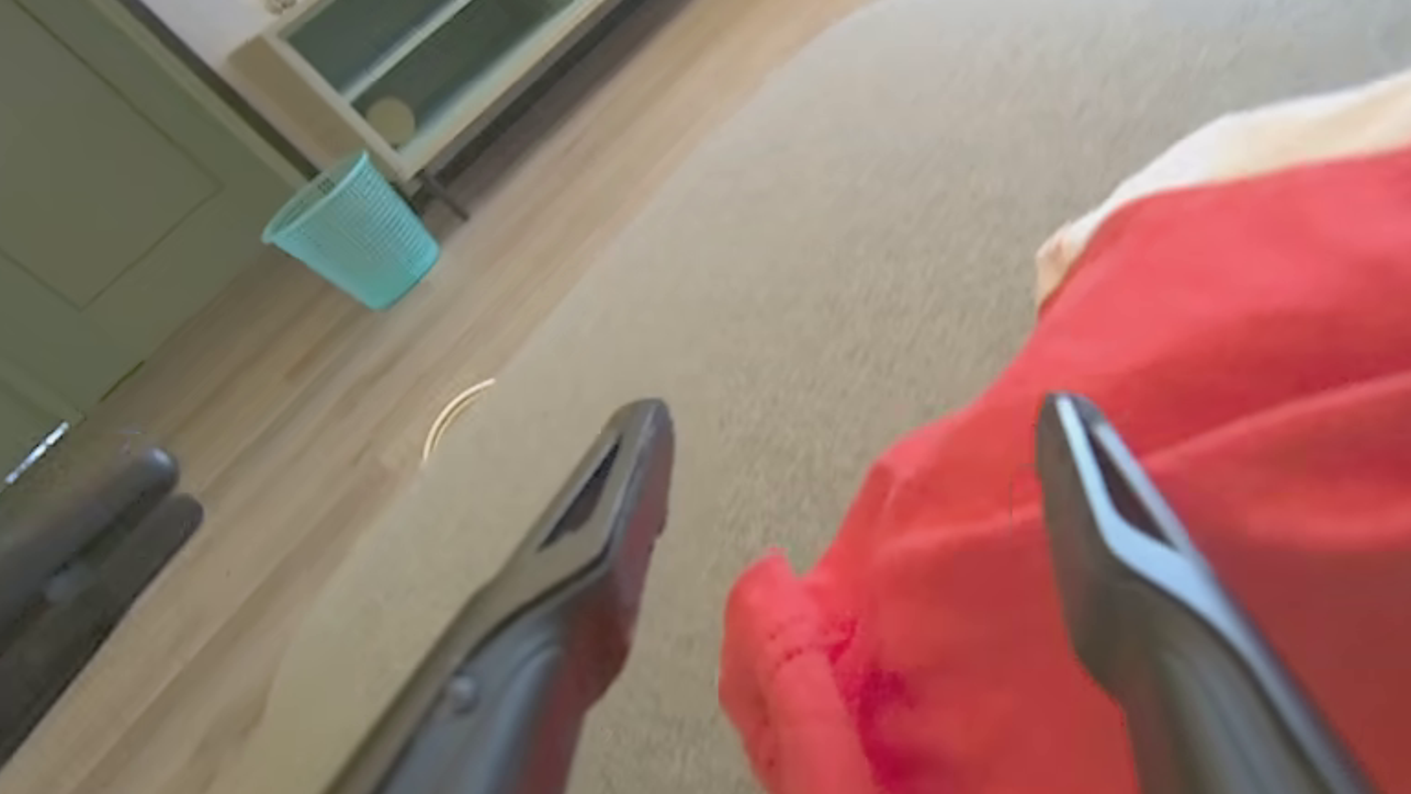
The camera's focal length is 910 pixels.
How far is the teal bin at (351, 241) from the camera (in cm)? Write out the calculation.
Real span: about 22.2 cm
Edge pixels: (318, 272), (401, 197)
Span in the image = sqrt((401 - 318)^2 + (272 - 197)^2) = 112 px
Depth = focal length * real span / span in the image = 910 * 22.2 / 112 = 180.4 cm
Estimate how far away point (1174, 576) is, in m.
0.077
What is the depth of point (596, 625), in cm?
7.8
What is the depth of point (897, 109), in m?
0.362
